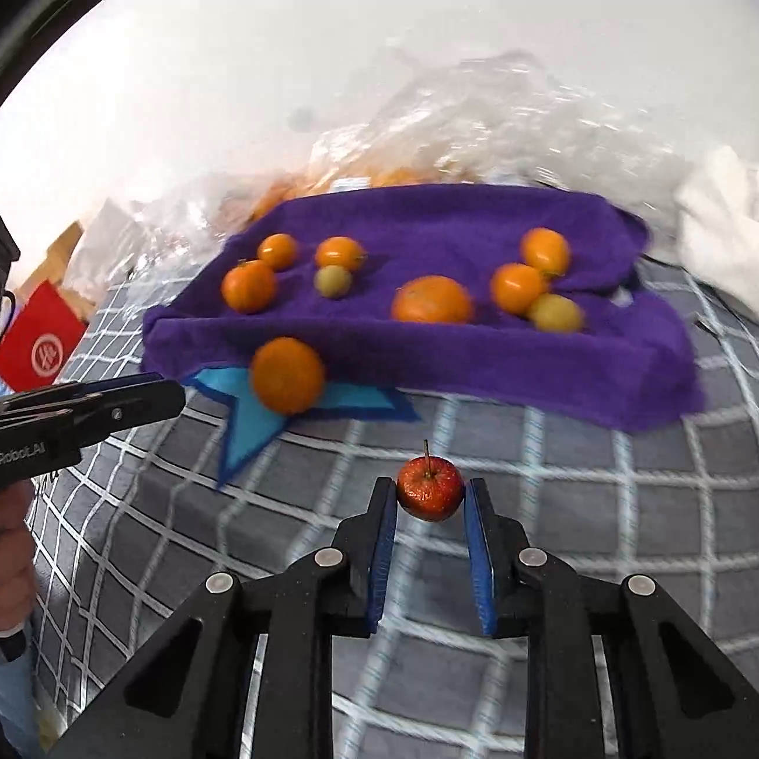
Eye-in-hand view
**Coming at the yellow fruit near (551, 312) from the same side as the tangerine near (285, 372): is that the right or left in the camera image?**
Left

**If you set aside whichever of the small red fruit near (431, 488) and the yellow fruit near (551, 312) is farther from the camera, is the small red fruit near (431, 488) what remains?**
Yes

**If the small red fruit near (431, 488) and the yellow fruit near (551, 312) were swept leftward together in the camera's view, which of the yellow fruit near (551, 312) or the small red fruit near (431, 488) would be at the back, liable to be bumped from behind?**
The yellow fruit

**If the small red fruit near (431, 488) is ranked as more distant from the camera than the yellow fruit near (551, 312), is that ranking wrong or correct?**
Wrong

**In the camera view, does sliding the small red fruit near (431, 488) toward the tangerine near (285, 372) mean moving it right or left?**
Left

